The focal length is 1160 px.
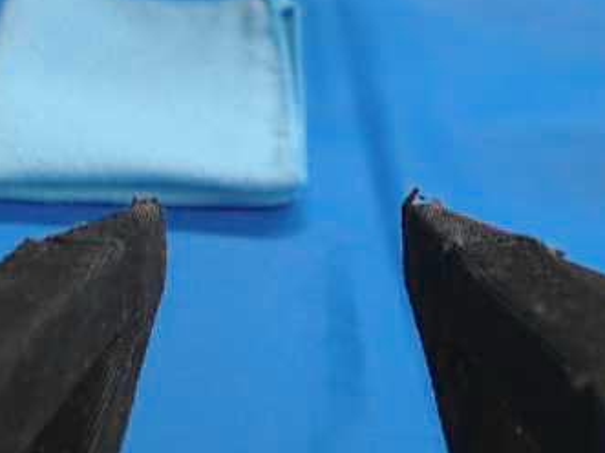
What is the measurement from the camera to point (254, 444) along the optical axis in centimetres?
41.1

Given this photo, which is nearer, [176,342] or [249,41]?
[176,342]

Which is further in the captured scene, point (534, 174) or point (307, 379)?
point (534, 174)

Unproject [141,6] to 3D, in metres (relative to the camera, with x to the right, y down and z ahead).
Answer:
(-0.080, -0.110, 0.573)

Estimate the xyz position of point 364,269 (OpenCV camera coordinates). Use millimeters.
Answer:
(25, 17, 477)

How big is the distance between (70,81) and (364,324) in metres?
0.176

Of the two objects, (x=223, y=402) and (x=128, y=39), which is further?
(x=128, y=39)

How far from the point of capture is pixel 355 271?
1.562 feet

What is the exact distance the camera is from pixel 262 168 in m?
0.487

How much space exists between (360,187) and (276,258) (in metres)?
0.060

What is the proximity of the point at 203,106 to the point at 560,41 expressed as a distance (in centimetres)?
20.8

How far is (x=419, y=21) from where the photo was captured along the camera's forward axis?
0.612 meters

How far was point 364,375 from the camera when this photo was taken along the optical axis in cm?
43.8

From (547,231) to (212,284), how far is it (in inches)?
5.85

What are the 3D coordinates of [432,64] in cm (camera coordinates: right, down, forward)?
(6.5, -8.1, 58.5)

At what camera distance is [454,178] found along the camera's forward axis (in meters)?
0.523

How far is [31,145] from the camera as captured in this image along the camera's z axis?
1.603 ft

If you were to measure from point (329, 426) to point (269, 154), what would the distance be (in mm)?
128

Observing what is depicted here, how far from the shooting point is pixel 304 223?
0.492 metres

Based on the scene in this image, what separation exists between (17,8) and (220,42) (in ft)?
0.320

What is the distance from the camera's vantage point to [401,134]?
21.36 inches
